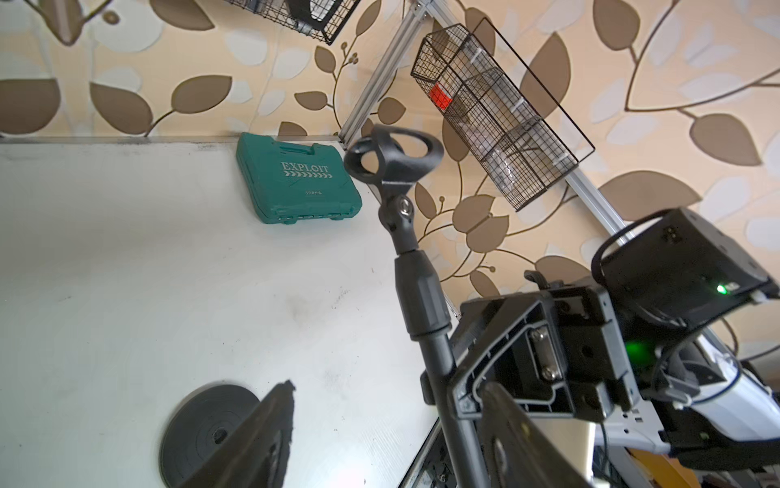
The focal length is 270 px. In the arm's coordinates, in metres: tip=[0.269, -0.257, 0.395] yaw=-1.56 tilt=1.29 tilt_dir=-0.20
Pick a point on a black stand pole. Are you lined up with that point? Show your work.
Black stand pole: at (421, 295)
Where the gripper would land if lowered straight down: (202, 483)
Offset right in the image: about 0.028 m
Offset up in the image: about 0.054 m
Image right, in the arm's axes = (cos(yaw), sin(yaw)) = (cos(-1.56), sin(-1.56)) = (0.011, -1.000)
Image up, in the arm's axes = (-sin(yaw), cos(yaw)) = (1.000, 0.011)
Move = offset right * image right + offset up * image up = 0.028 * (0.011, -1.000) + 0.054 * (1.000, 0.011) = (0.054, -0.027) m
Target = tip + move = (0.269, -0.257) + (0.054, -0.027) = (0.323, -0.284) m
Distance to move = sqrt(0.054^2 + (-0.027)^2) = 0.060 m
Lined up (within 0.02 m)? 0.060 >= 0.02, so no
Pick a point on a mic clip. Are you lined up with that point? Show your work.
Mic clip: at (393, 156)
Where the gripper would land if lowered straight down: (202, 483)
Offset right in the image: about -0.011 m, after correcting for the viewing angle (in raw pixels, the point is right of the landing spot)
Offset up in the image: about 0.113 m
Image right, in the arm's axes = (cos(yaw), sin(yaw)) = (cos(-1.56), sin(-1.56)) = (0.011, -1.000)
Image up, in the arm's axes = (-sin(yaw), cos(yaw)) = (1.000, 0.011)
Move = offset right * image right + offset up * image up = -0.011 * (0.011, -1.000) + 0.113 * (1.000, 0.011) = (0.113, 0.012) m
Target = tip + move = (0.269, -0.257) + (0.113, 0.012) = (0.382, -0.245) m
Distance to move = sqrt(0.113^2 + 0.012^2) = 0.114 m
Lined up (within 0.02 m)? 0.114 >= 0.02, so no
